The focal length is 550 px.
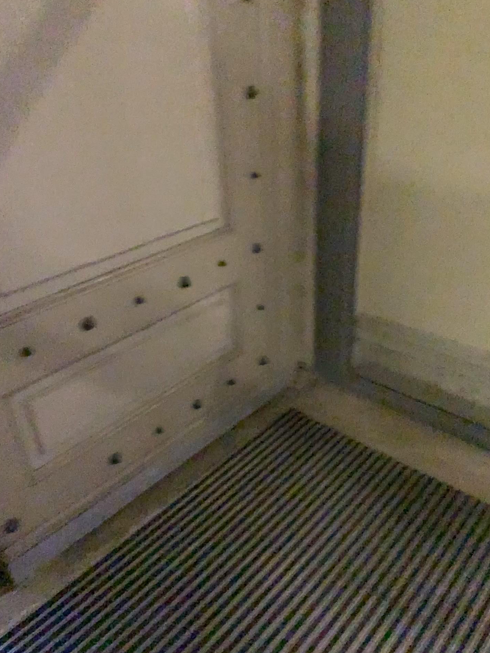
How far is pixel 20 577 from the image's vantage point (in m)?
1.62

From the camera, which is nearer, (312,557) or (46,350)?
(46,350)

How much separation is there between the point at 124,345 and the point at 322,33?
1.21 meters

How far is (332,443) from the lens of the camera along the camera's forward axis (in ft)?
6.90

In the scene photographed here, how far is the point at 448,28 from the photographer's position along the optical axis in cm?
179

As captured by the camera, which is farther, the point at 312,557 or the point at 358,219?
the point at 358,219

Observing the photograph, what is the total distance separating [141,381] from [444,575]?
1.08 m

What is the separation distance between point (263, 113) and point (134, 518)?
1412 mm

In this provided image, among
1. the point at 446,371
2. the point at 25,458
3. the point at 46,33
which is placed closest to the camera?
the point at 46,33

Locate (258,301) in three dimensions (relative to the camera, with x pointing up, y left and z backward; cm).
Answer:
(10, -5, -210)

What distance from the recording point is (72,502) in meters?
1.72

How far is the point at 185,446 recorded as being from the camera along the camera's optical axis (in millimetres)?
2034

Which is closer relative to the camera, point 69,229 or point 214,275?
point 69,229

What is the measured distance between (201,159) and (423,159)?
0.87 meters

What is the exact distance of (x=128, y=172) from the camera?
5.03ft

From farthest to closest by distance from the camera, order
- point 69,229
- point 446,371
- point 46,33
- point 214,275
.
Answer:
point 446,371 → point 214,275 → point 69,229 → point 46,33

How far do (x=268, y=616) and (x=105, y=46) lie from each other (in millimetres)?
1554

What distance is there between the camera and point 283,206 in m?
2.00

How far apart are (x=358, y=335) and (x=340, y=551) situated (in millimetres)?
1099

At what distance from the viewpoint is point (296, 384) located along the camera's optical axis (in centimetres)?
241

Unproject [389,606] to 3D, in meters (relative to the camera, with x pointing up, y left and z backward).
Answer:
(-0.77, -0.40, -1.52)

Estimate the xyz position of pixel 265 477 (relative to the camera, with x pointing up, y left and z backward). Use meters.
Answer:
(-0.54, -0.07, -1.97)

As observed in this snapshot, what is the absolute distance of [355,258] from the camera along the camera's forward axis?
7.87ft
